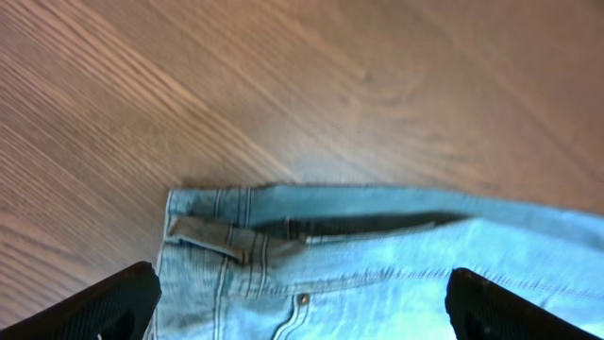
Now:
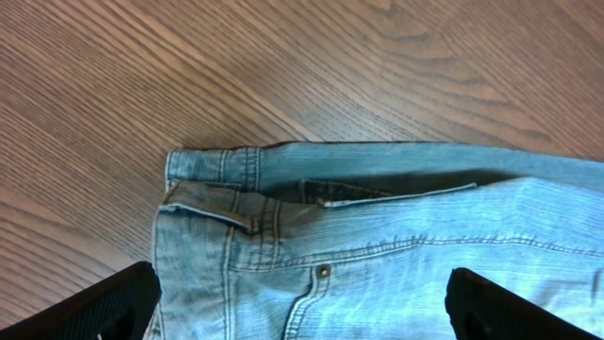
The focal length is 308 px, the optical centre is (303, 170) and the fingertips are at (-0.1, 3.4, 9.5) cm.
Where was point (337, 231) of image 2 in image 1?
[316, 263]
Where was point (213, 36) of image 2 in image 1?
[217, 91]
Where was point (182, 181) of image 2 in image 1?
[183, 216]
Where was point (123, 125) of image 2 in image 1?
[132, 163]
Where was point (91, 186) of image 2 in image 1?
[96, 217]
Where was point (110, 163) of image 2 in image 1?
[117, 197]
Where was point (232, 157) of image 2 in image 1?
[226, 195]
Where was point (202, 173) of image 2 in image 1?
[199, 209]
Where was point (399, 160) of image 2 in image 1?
[371, 201]
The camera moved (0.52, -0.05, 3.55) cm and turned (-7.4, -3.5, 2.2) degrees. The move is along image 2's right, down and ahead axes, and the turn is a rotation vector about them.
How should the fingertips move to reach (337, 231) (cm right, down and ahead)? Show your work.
In image 1: (316, 263)
Lens distortion: small, but the parallax is too slight for a reliable depth
Depth by eye: about 21.3 cm
Right of the camera = (x - centre x) * depth / focal length = (337 - 303) * 21.3 / 308 = 2.4 cm
Down from the camera = (y - centre y) * depth / focal length = (231 - 170) * 21.3 / 308 = 4.2 cm
Offset = (right, down, depth) - fingertips = (2.4, 4.2, 21.3) - (-0.1, 3.4, 9.5) = (2.5, 0.8, 11.8) cm
Between the fingers? no
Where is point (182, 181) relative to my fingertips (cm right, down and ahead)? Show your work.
In image 1: (183, 216)
Lens distortion: small
With the camera's turn undone = (183, 216) rotated by (7.4, 3.5, -2.2) degrees = (206, 179)
Parallax in x = 206 - 182 = 24 px
Pixels from centre = 206 - 303 = -97 px
Depth = (focal length * move right - pixels from centre * move ahead) / parallax = (308 * 0.52 - (-97) * 3.55) / 24 = (160.16 - (-344.35)) / 24 = 504.51 / 24 = 21.0 cm
Right of the camera = (x - centre x) * depth / focal length = (182 - 303) * 21.0 / 308 = -8.2 cm
Down from the camera = (y - centre y) * depth / focal length = (181 - 170) * 21.0 / 308 = 0.8 cm
Offset = (right, down, depth) - fingertips = (-8.2, 0.8, 21.0) - (-0.1, 3.4, 9.5) = (-8.1, -2.6, 11.5) cm
Between the fingers? no
